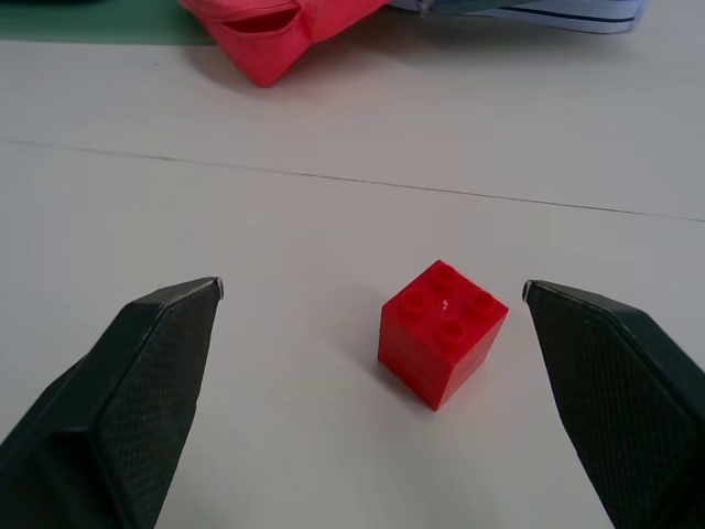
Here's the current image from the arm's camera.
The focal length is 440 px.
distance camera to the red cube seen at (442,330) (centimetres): 13
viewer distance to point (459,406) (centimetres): 15
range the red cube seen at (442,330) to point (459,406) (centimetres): 4
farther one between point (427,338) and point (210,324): point (427,338)
